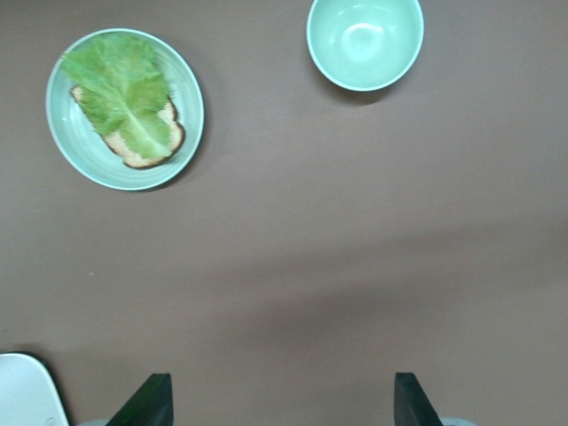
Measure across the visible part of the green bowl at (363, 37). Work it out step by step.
Physical span ≈ 13.2 cm
Opposite edges: (307, 43), (421, 43)
Span in pixels = 421 − 307 = 114 px
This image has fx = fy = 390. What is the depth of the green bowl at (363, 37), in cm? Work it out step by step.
Depth = focal length × physical span ÷ span in pixels = 390 × 13.2 ÷ 114 = 45.2 cm
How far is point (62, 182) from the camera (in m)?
0.53
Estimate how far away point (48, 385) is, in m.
0.56
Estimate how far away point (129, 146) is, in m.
0.48
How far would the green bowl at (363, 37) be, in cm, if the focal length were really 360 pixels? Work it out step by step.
Depth = focal length × physical span ÷ span in pixels = 360 × 13.2 ÷ 114 = 41.7 cm
